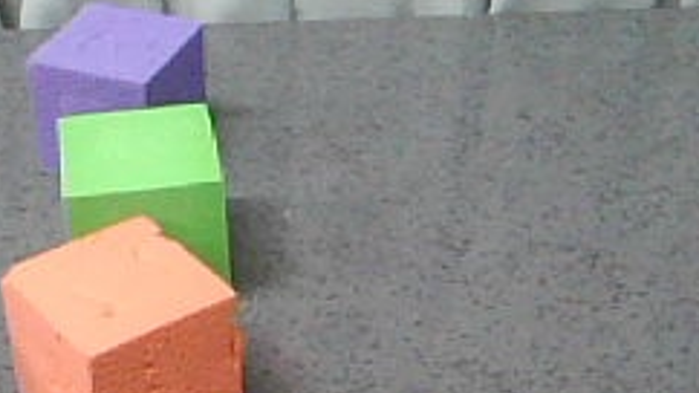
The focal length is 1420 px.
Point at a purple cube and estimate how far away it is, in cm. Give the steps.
Pixel: (111, 59)
Endpoints: (34, 104), (202, 25)
Size in pixels = sqrt((202 - 34)^2 + (104 - 25)^2) = 186 px
Actual size: about 8.2 cm
Depth = focal length * actual size / size in pixels = 1420 * 8.2 / 186 = 62.6 cm
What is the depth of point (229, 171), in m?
0.66
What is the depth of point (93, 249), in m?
0.51
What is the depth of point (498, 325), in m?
0.56
